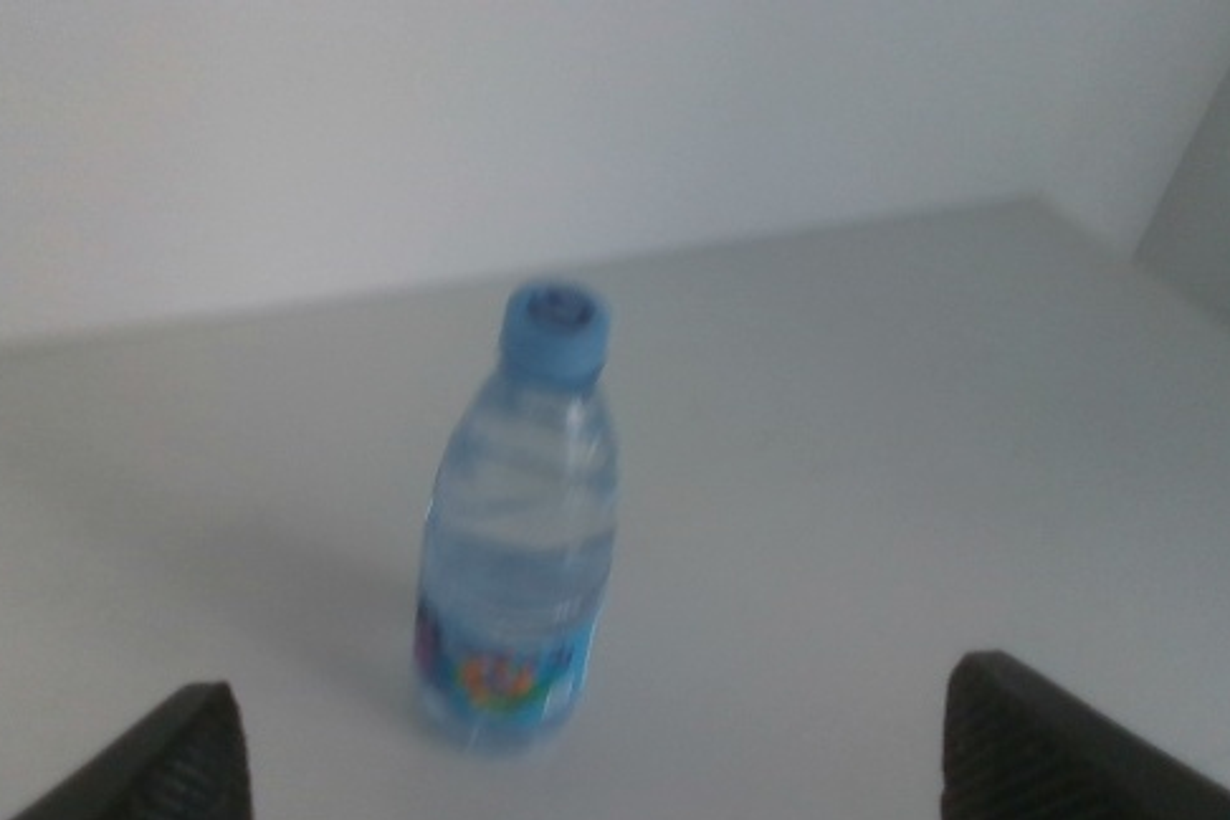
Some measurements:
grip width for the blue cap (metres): 0.030
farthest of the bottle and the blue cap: bottle
